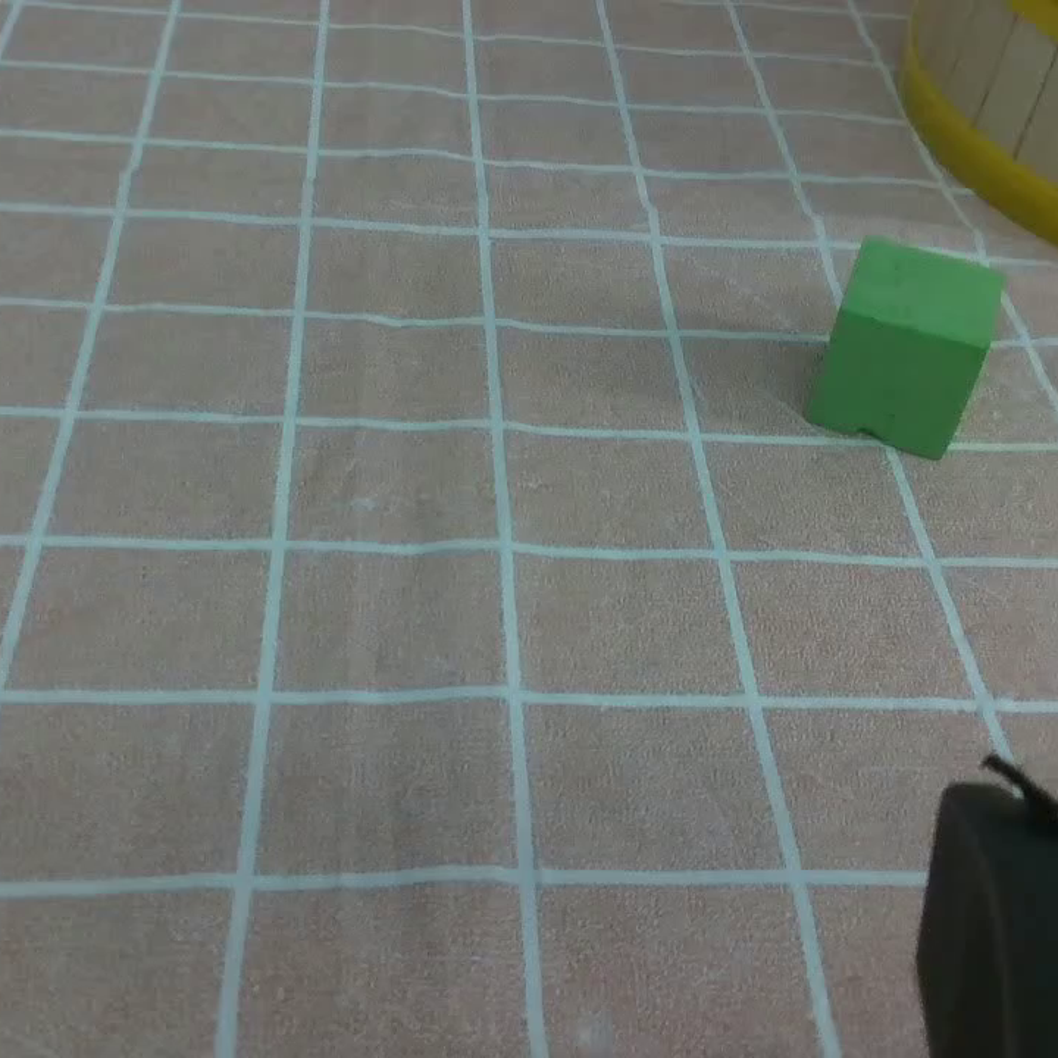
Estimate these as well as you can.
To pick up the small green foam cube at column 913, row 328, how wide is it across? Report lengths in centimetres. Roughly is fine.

Best guess: 3 cm.

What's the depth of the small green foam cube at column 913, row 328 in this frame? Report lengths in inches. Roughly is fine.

12 in or so.

